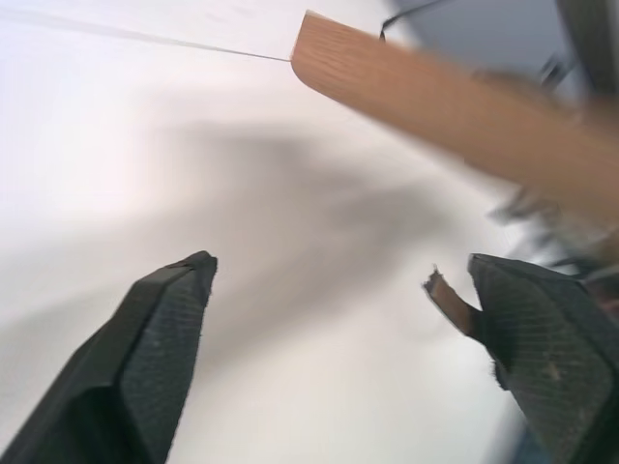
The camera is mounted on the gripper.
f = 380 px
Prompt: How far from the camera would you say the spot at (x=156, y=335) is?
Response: 6.7 centimeters

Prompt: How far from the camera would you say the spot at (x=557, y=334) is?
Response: 6.6 centimeters

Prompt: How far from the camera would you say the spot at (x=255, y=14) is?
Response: 34.5 centimeters

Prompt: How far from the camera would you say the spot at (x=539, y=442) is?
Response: 6.9 centimeters

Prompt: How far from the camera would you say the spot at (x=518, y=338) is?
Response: 7.7 centimeters

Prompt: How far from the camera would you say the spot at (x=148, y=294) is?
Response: 7.2 centimeters

